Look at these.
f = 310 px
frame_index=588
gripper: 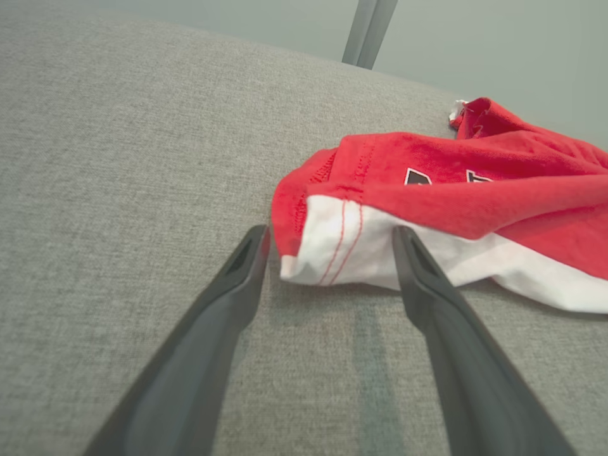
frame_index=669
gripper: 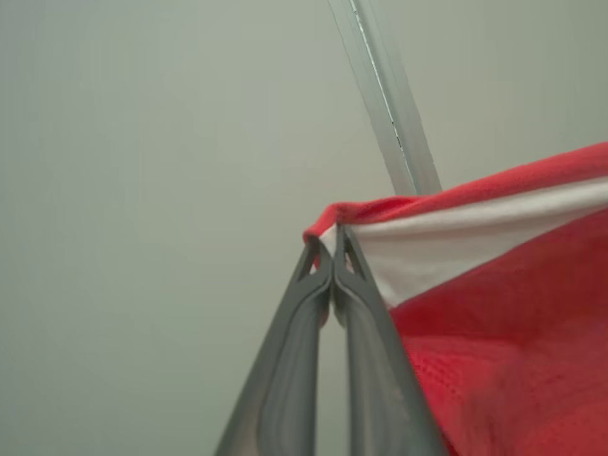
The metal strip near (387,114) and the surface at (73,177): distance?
16.7 inches
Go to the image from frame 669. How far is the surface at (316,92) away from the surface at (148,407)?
19.6 inches
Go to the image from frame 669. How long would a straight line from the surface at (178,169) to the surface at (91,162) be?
4.3 inches
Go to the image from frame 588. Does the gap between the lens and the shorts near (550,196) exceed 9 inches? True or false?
false
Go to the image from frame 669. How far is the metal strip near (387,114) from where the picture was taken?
16.6 inches
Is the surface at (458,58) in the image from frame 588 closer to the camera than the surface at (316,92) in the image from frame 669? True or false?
false
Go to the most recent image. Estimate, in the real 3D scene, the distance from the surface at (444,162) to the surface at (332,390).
14.7 inches
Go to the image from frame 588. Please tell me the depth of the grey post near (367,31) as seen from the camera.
22.1 inches
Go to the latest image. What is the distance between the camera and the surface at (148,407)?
17.5 inches
